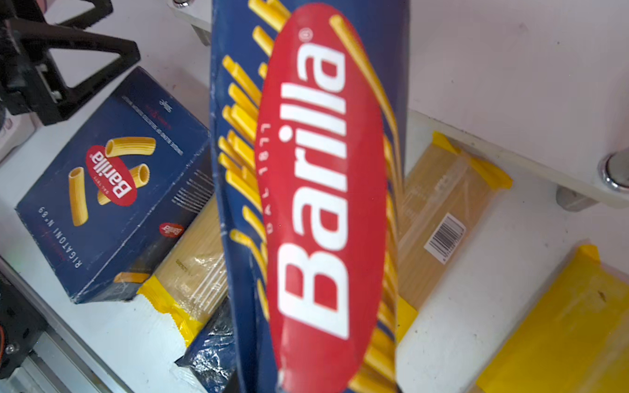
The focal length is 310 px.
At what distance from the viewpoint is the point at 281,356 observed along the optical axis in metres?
0.059

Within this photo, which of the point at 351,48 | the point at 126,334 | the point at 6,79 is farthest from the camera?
the point at 126,334

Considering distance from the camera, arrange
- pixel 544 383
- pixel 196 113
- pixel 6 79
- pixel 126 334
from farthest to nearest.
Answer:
1. pixel 196 113
2. pixel 126 334
3. pixel 544 383
4. pixel 6 79

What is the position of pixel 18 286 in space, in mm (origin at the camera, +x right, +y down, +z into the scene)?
(-370, 105, 381)

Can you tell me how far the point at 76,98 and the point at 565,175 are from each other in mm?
389

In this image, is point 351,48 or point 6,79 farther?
point 6,79

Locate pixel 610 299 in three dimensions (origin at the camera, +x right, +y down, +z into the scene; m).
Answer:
(0.238, 0.077, 0.258)

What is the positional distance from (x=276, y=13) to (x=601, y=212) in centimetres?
36.2

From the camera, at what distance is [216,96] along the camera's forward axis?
0.082 m

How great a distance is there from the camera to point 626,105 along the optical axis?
25.7 centimetres

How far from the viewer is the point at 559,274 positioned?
29.2cm

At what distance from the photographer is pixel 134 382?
327 millimetres

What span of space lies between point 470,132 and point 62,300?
47.5 cm

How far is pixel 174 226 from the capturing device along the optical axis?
1.053ft

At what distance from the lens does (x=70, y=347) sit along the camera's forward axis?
1.145 ft

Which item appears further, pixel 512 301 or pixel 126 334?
pixel 126 334

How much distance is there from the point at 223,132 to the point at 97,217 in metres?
0.304

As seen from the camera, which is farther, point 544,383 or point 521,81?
point 521,81

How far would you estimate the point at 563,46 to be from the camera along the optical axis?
0.913ft

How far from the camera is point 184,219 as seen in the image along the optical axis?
1.083ft

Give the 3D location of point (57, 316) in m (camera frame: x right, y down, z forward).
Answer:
(-0.307, 0.134, 0.364)

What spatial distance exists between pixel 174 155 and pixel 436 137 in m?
0.258
